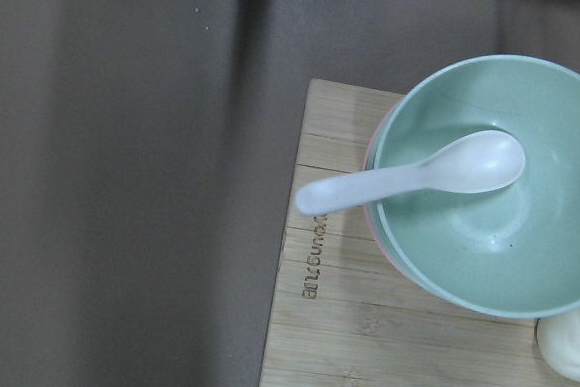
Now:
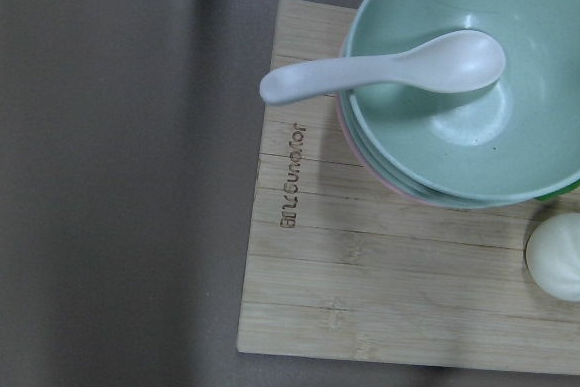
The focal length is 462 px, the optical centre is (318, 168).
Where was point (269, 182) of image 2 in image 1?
[293, 254]
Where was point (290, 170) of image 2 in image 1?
[314, 243]
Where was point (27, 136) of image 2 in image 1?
[69, 201]
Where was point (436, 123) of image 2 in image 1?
[456, 216]
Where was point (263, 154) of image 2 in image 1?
[289, 227]
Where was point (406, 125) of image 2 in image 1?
[427, 218]
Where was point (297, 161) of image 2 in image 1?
[321, 235]
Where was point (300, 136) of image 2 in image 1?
hidden
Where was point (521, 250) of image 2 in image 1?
[532, 327]
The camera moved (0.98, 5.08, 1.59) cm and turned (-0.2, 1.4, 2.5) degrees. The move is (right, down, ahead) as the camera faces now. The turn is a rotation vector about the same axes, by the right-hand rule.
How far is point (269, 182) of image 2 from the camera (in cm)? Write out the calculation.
Match in image 1: (293, 254)
Lens distortion: small
Corrected for the turn = (293, 254) rotated by (0.2, -1.4, -2.5) degrees = (285, 254)
Parallax in y = 254 - 182 = 72 px
Pixels from centre = 254 - 168 = 86 px
Depth = (focal length × move down - pixels from centre × move ahead) / parallax = (462 × 5.08 - 86 × 1.59) / 72 = (2346.96 - 136.74) / 72 = 2210.22 / 72 = 30.7 cm
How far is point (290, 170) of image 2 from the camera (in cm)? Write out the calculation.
Match in image 1: (314, 243)
Lens distortion: small
Corrected for the turn = (314, 243) rotated by (0.2, -1.4, -2.5) degrees = (306, 242)
Parallax in y = 242 - 170 = 72 px
Pixels from centre = 242 - 168 = 74 px
Depth = (focal length × move down - pixels from centre × move ahead) / parallax = (462 × 5.08 - 74 × 1.59) / 72 = (2346.96 - 117.66) / 72 = 2229.3 / 72 = 31.0 cm
